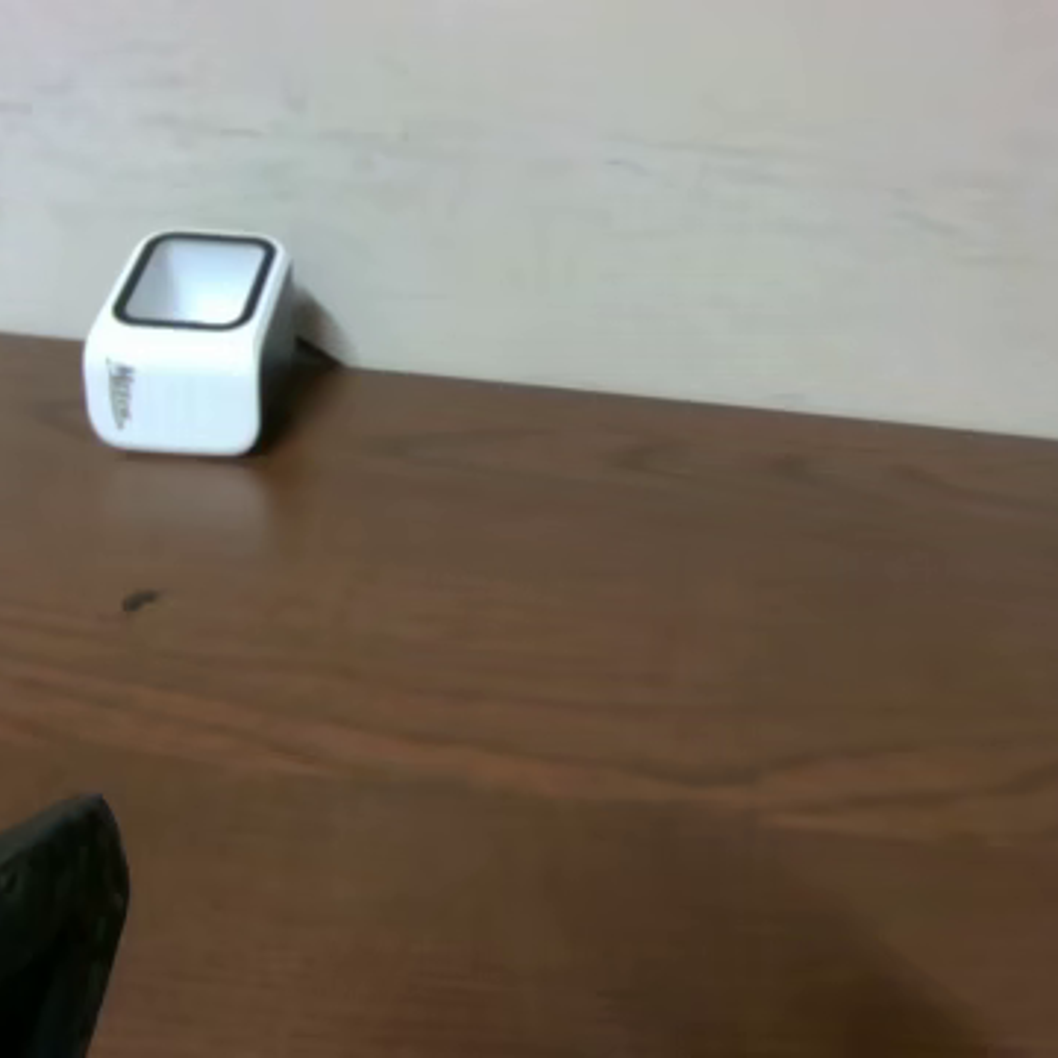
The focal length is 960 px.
<question>Is the scanner more than 20 cm wide, edge to edge?</question>
<answer>nope</answer>
